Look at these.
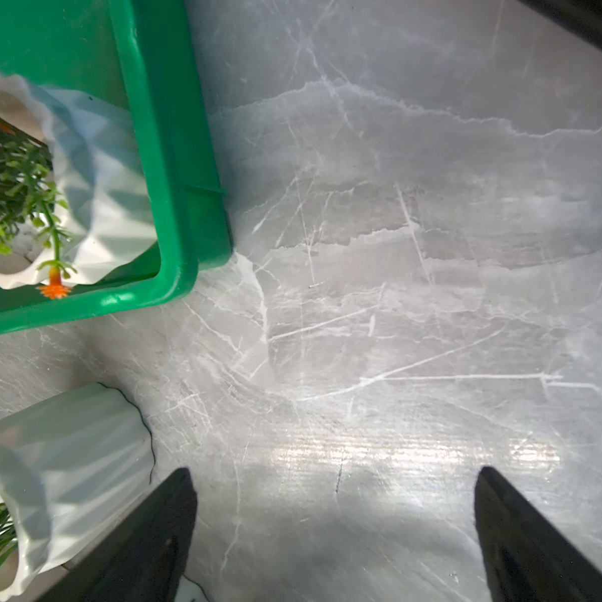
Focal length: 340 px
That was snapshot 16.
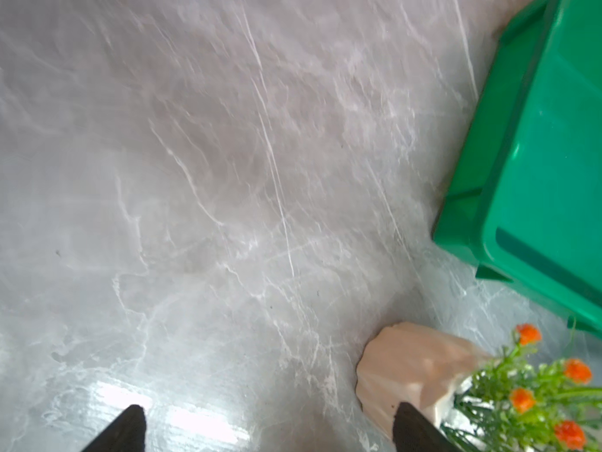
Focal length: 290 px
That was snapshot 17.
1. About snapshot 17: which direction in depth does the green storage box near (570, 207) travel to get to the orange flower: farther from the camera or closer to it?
closer
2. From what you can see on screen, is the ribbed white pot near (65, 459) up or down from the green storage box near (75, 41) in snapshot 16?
down
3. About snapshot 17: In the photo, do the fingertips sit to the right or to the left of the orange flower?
left
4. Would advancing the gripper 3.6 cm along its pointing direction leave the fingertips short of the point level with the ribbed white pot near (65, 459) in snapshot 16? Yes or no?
yes
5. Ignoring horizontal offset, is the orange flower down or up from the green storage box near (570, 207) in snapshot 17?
down
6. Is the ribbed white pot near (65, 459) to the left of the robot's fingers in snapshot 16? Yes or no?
yes
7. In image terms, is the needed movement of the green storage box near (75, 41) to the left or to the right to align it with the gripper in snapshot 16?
right
